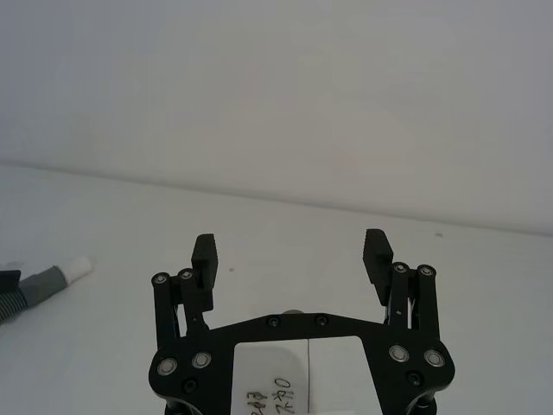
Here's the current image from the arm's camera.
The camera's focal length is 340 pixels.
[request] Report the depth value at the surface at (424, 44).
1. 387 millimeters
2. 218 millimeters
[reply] 1.
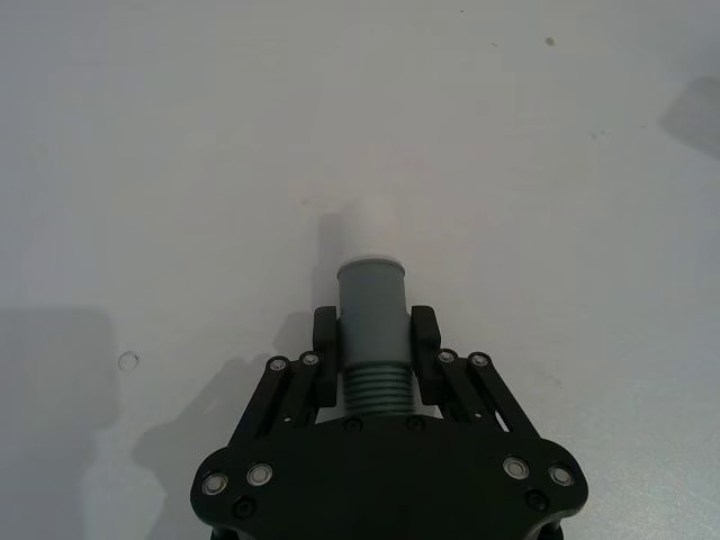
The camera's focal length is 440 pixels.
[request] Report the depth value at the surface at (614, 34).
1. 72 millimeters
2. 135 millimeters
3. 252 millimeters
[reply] 3.
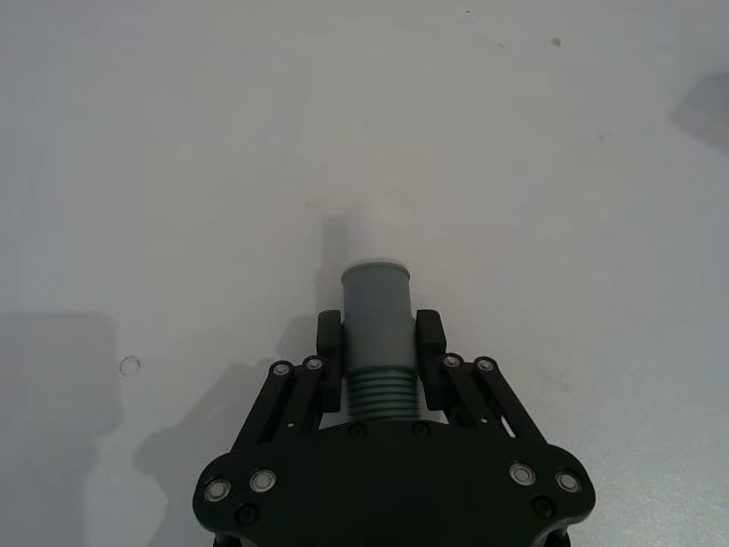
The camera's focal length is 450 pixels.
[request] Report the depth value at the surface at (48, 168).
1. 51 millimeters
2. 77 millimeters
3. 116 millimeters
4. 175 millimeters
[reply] 4.
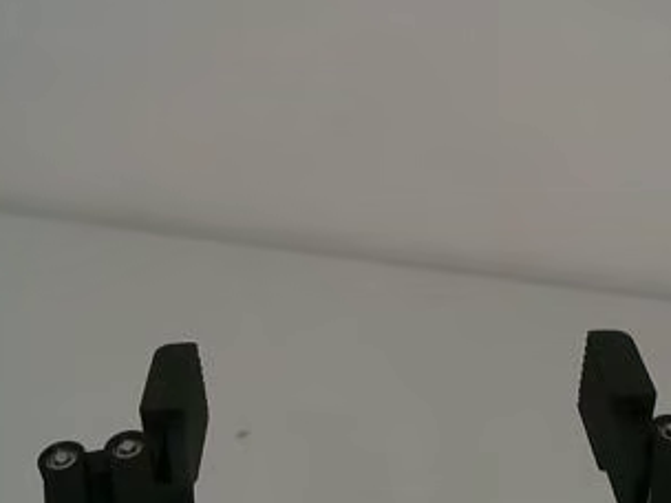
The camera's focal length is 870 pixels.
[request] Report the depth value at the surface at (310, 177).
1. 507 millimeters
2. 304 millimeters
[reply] 1.
